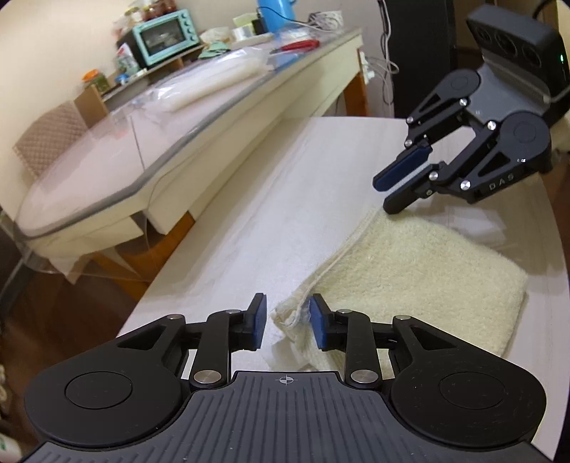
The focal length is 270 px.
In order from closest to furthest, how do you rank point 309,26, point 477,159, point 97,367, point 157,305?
1. point 97,367
2. point 477,159
3. point 157,305
4. point 309,26

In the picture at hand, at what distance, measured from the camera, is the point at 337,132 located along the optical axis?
13.77 inches

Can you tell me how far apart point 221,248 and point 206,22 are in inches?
68.15

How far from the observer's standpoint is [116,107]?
121.3 cm

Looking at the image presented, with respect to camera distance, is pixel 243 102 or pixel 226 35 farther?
pixel 226 35

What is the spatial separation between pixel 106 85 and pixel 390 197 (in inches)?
65.22

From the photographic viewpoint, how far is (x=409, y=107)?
927mm

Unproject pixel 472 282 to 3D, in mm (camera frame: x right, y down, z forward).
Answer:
(129, 32, 148)

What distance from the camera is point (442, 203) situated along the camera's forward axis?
221 mm

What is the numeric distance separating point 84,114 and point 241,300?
1563 millimetres

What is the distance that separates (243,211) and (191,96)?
0.21 meters

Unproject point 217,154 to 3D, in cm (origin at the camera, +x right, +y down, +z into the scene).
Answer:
(-7.9, -9.5, 29.4)

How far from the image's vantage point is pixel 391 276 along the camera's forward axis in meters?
0.17

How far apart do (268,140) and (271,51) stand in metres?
0.30

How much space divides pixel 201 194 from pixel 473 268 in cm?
28.5

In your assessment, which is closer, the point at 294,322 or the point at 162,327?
the point at 162,327

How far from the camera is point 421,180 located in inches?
7.07

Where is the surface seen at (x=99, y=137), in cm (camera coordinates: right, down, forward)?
(-42.8, -22.7, 47.4)

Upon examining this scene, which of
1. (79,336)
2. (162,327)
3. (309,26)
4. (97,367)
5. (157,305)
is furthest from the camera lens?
(79,336)

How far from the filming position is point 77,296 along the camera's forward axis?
1256 mm

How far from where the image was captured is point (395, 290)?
162mm

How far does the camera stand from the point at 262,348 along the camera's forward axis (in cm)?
17.3

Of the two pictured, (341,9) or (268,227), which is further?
(341,9)
